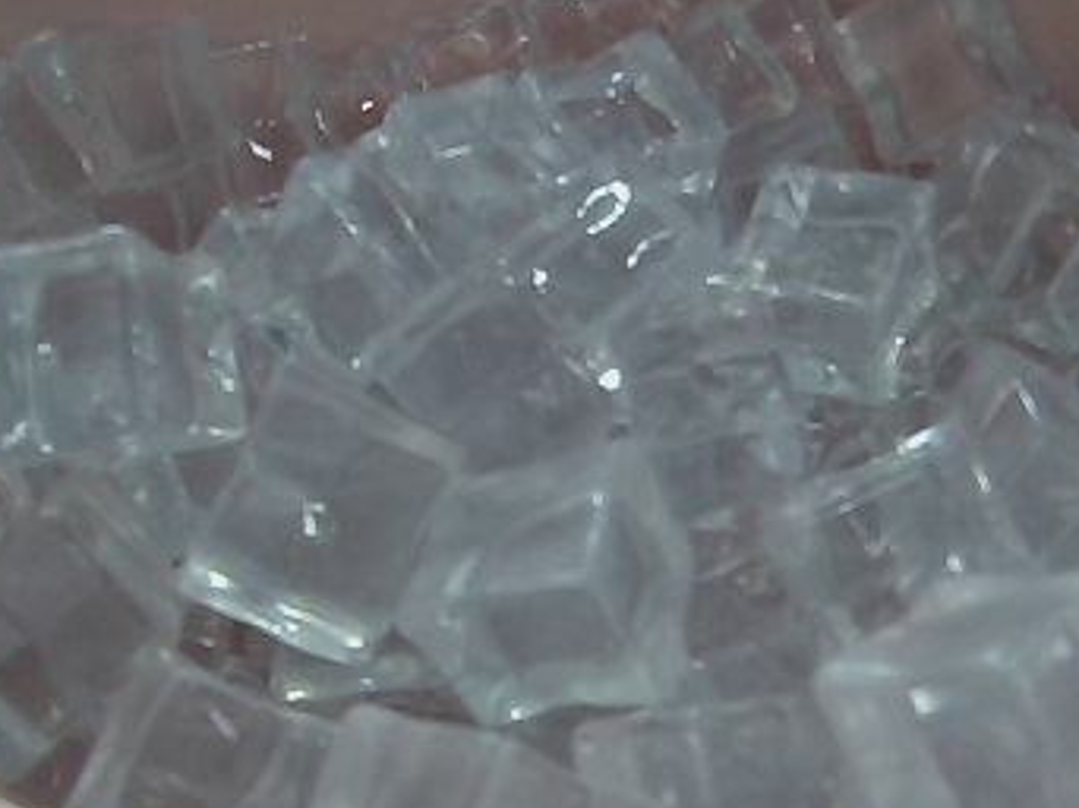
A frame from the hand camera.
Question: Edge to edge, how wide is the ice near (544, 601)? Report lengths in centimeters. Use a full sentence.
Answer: Width-wise, the ice near (544, 601) comes in at 3.2cm.

